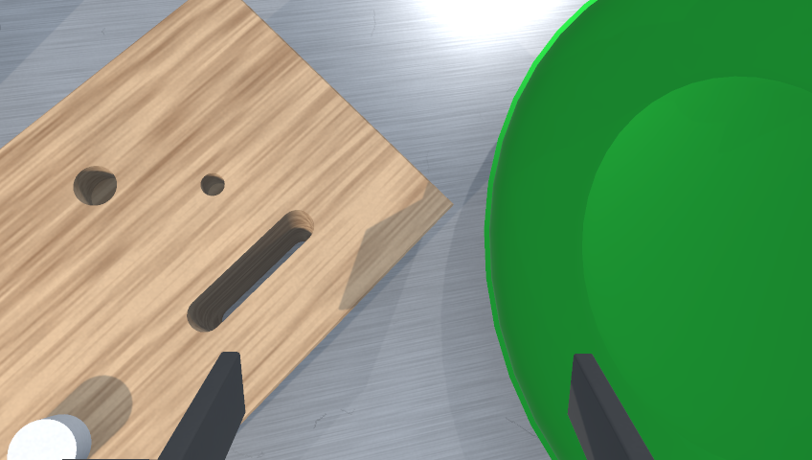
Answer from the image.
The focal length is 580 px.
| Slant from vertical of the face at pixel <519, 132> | 53 deg |
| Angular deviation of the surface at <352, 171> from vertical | 90 deg |
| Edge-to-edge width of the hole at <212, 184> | 0.6 centimetres |
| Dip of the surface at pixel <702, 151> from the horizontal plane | 0 deg |
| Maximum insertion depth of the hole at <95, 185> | 1.1 centimetres |
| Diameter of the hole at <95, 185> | 1.0 centimetres |
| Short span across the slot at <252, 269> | 0.8 centimetres |
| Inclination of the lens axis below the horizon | 77 deg |
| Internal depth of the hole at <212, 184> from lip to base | 1.0 centimetres |
